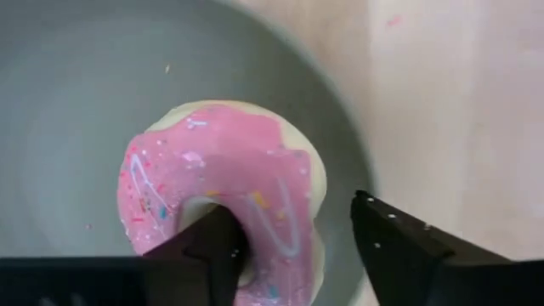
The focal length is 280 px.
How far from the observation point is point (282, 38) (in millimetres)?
118

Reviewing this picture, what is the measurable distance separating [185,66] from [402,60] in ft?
0.32

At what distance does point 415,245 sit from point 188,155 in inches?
2.58

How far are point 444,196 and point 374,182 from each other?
39mm

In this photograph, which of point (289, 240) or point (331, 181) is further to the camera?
point (331, 181)

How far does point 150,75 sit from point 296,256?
0.10 meters

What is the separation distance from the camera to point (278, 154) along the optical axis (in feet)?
0.27

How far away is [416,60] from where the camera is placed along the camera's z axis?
122mm

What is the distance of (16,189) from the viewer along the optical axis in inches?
5.28

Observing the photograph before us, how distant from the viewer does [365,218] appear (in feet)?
0.29

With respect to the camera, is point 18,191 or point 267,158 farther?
point 18,191

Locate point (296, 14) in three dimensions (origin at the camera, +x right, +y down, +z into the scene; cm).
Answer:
(1.0, -5.9, 11.5)

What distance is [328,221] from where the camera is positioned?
143 millimetres

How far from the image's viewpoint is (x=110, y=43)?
0.12 m

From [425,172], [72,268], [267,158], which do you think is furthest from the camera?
[425,172]

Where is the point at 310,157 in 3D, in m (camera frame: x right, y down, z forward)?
(0.012, 0.001, 0.086)

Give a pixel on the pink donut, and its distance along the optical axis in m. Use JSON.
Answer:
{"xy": [222, 179], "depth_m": 0.082}

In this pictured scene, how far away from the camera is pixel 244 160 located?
0.08 m
